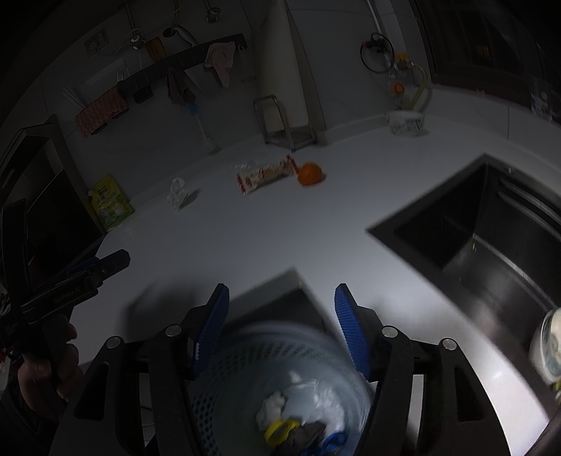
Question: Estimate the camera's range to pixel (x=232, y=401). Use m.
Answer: About 0.301 m

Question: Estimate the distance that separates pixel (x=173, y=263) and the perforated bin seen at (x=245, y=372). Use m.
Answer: About 0.216 m

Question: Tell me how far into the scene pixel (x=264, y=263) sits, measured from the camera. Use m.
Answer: About 0.256 m

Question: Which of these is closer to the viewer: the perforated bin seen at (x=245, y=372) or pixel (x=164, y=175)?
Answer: The perforated bin seen at (x=245, y=372)

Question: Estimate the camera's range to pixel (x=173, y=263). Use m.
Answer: About 0.312 m

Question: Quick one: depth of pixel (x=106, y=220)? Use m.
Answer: About 0.575 m

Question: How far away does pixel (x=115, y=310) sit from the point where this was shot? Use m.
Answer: About 0.262 m

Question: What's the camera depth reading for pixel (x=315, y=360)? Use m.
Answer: About 0.276 m

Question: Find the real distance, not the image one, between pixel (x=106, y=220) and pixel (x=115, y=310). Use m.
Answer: About 0.501 m

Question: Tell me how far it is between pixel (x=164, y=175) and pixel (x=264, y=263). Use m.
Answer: About 0.599 m

